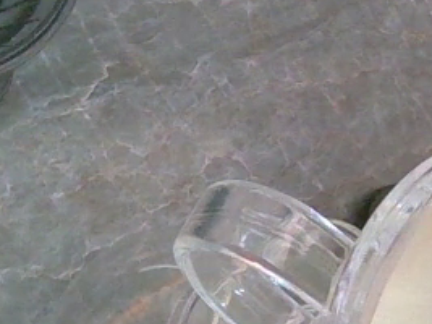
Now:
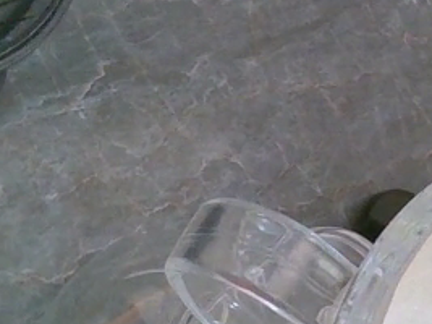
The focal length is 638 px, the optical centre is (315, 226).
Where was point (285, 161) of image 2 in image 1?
[286, 158]
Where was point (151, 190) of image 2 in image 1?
[155, 188]
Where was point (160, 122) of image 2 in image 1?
[163, 121]
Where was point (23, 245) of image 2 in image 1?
[31, 242]
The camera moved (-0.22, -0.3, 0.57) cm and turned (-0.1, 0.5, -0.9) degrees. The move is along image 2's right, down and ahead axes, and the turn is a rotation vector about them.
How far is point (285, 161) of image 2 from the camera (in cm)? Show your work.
In image 1: (286, 158)
Lens distortion: small
With the camera's turn undone = (286, 158) rotated by (0.1, -0.5, 0.9) degrees = (281, 156)
Parallax in y = 156 - 161 = -5 px, too small to triangulate
Estimated depth ≈ 31.7 cm
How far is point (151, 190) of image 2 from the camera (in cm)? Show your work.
In image 1: (155, 188)
Lens distortion: small
With the camera's turn undone = (155, 188) rotated by (0.1, -0.5, 0.9) degrees = (150, 184)
Parallax in y = 184 - 190 = -6 px, too small to triangulate
Estimated depth ≈ 27.3 cm
